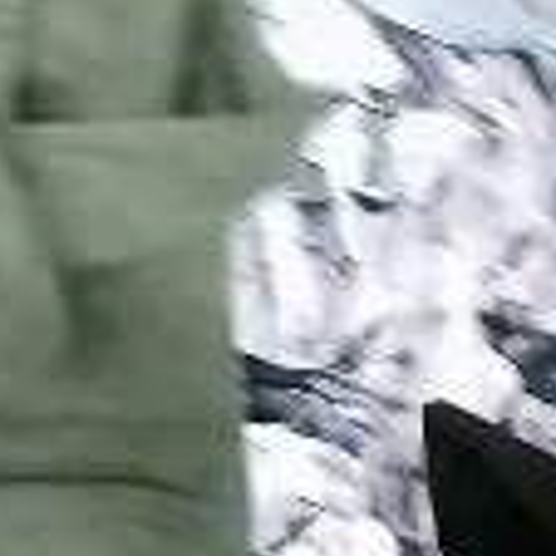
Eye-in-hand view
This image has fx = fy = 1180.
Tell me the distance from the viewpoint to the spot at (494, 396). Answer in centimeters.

39.3 cm

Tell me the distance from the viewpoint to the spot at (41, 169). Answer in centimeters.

34.3 cm

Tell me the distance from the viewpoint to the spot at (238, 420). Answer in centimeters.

36.2 cm

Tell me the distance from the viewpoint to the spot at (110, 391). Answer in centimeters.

34.5 cm

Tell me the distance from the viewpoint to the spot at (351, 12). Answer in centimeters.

39.5 cm

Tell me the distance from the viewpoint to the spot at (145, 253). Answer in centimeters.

35.8 cm

